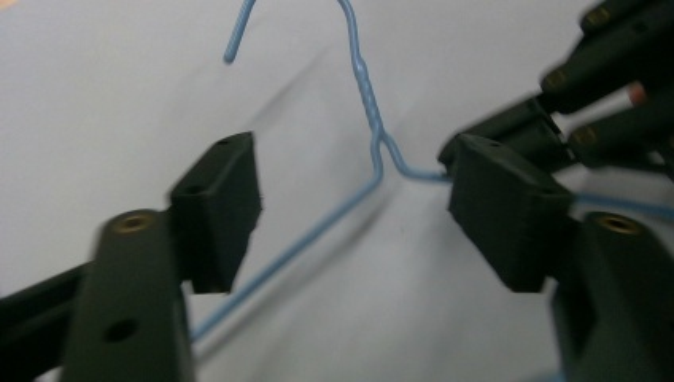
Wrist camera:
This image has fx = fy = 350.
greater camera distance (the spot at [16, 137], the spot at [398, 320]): The spot at [16, 137].
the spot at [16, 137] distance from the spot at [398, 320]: 20.9 cm.
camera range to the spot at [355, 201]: 17.0 cm.
